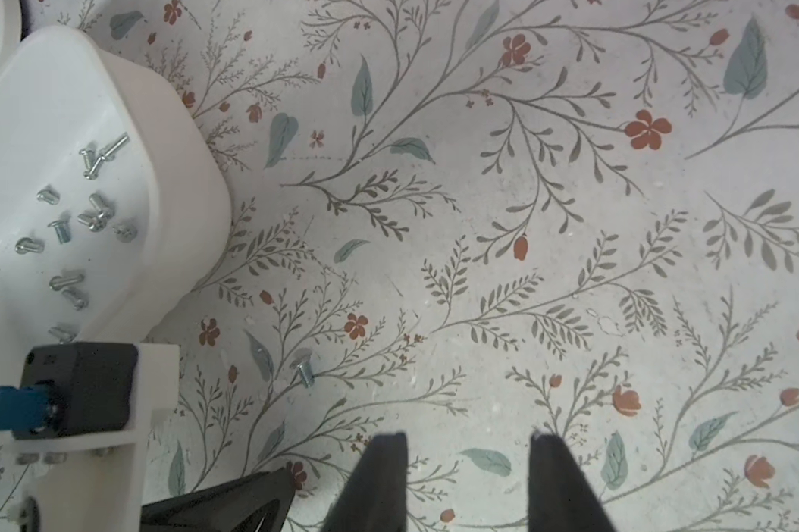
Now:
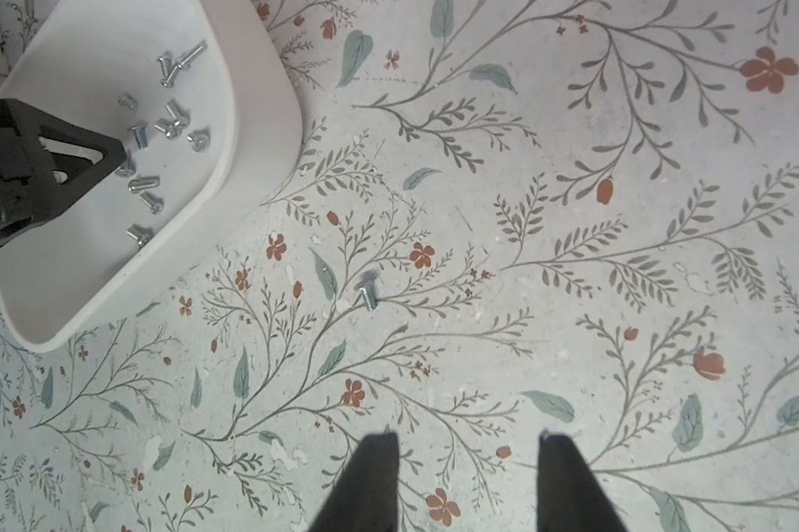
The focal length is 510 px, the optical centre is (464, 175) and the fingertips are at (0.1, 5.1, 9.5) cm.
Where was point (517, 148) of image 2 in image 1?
[439, 215]
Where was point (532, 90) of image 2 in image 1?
[448, 160]
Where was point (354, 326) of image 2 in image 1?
[292, 405]
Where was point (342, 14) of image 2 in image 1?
[266, 98]
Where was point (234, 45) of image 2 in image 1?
[157, 137]
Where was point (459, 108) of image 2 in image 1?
[383, 181]
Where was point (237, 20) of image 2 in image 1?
[161, 111]
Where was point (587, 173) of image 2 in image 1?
[504, 233]
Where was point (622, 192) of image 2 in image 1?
[536, 247]
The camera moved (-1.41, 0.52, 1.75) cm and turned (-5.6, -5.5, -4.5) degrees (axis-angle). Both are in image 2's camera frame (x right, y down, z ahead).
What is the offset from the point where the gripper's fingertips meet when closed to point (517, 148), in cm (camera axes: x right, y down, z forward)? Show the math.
Same point in image 1: (439, 215)
Lens distortion: small
Corrected for the turn = (439, 215) rotated by (5.6, 5.5, 4.5) degrees = (487, 165)
Disparity in x = 487 - 517 = -30 px
Pixels from centre = 487 - 464 = 23 px
Depth = (focal length × move right - pixels from centre × move ahead) / disparity = (510 × (-1.41) - 23 × 1.75) / (-30) = (-719.1 - 40.25) / (-30) = -759.35 / (-30) = 25.3 cm
Right of the camera = (x - centre x) × depth / focal length = (517 - 464) × 25.3 / 510 = 2.6 cm
Down from the camera = (y - centre y) × depth / focal length = (148 - 175) × 25.3 / 510 = -1.3 cm
From the fingertips = (right, down, depth) - fingertips = (2.6, -1.3, 25.3) - (0.1, 5.1, 9.5) = (2.5, -6.4, 15.8) cm
If I closed now, would that point be between the fingertips? no
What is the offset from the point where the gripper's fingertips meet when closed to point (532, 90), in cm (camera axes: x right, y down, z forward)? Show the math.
Same point in image 1: (448, 160)
Lens distortion: small
Corrected for the turn = (448, 160) rotated by (5.6, 5.5, 4.5) degrees = (500, 110)
Disparity in x = 500 - 532 = -32 px
Pixels from centre = 500 - 464 = 36 px
Depth = (focal length × move right - pixels from centre × move ahead) / disparity = (510 × (-1.41) - 36 × 1.75) / (-32) = (-719.1 - 63) / (-32) = -782.1 / (-32) = 24.4 cm
Right of the camera ≈ 3.3 cm
Down from the camera ≈ -3.8 cm
From the fingertips = (right, down, depth) - fingertips = (3.3, -3.8, 24.4) - (0.1, 5.1, 9.5) = (3.2, -8.9, 14.9) cm
If I closed now, would that point be between the fingertips? no
